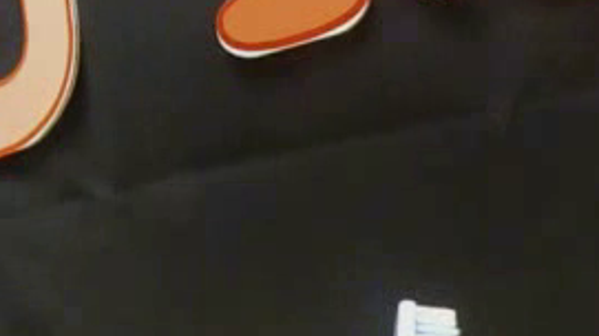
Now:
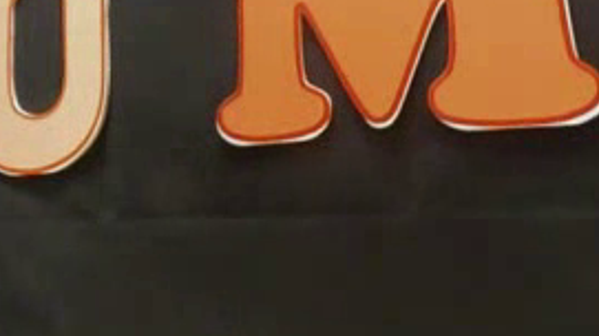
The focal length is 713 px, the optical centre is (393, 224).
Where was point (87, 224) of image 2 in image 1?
[85, 203]
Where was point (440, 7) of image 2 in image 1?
out of view
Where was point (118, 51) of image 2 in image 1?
out of view
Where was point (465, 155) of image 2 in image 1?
[564, 21]
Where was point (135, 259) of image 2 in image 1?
[148, 235]
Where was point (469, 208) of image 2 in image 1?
[589, 91]
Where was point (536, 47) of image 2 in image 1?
out of view
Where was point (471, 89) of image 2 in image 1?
out of view
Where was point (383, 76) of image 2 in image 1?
out of view
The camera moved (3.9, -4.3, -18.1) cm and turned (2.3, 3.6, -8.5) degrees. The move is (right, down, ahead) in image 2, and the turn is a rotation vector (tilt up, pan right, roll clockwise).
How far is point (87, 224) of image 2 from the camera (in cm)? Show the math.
Same point in image 1: (85, 203)
Lens distortion: too large to triangulate
Depth by eye ≈ 74.8 cm
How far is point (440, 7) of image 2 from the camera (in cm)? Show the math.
Same point in image 1: out of view, so can't triangulate
Depth by eye ≈ 58.7 cm
